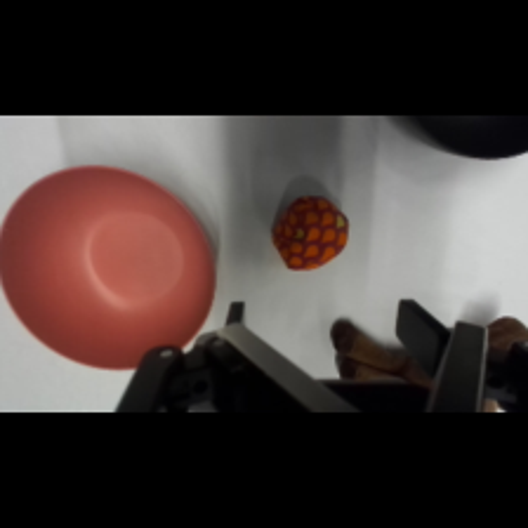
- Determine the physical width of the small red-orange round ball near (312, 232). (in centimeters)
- I'd say 6.6 centimeters.
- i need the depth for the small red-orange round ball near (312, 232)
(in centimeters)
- I'd estimate 24.3 centimeters.
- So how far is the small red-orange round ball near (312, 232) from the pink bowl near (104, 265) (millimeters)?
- approx 210 millimeters
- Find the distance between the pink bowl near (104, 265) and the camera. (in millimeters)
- Around 289 millimeters.
